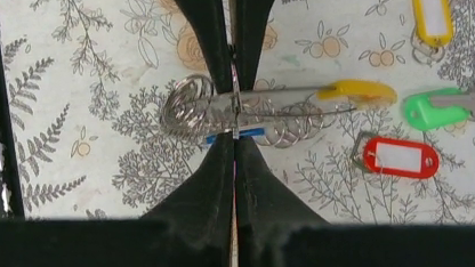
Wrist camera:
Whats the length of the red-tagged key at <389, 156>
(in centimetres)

About 4.9 cm.

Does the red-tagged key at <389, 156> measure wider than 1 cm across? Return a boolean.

True

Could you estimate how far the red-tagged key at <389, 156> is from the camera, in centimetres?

Somewhere near 27.0 cm.

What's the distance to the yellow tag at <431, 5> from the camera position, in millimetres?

The yellow tag at <431, 5> sits about 282 mm away.

